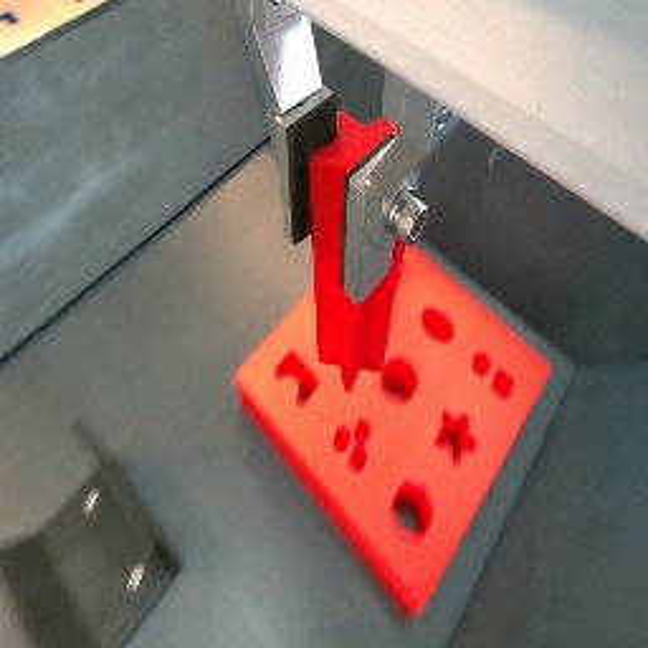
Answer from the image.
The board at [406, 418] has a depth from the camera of 14.9in.
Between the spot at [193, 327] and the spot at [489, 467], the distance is 13.6in.
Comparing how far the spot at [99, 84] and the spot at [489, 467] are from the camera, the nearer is the spot at [489, 467].
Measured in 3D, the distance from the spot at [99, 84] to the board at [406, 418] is 19.1in.
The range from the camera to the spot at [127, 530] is 14.7in.
